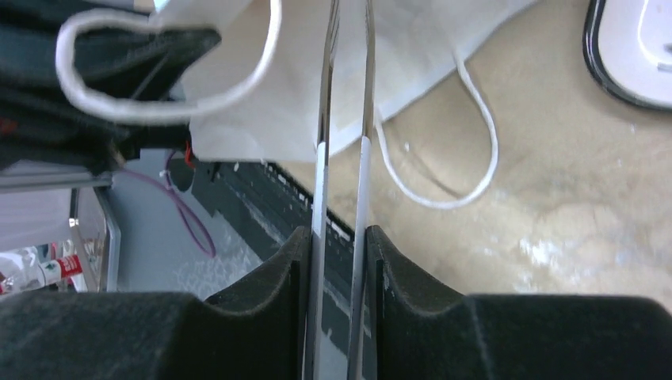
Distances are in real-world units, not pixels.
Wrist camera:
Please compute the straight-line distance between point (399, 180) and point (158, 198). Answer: ~18.7 inches
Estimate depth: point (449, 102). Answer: Around 10.1 inches.
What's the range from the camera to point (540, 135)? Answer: The camera is 8.7 inches from point (540, 135).
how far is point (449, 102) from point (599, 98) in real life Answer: My estimate is 3.6 inches.
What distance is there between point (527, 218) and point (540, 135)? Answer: I get 2.2 inches.
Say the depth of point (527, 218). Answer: Roughly 9.1 inches.
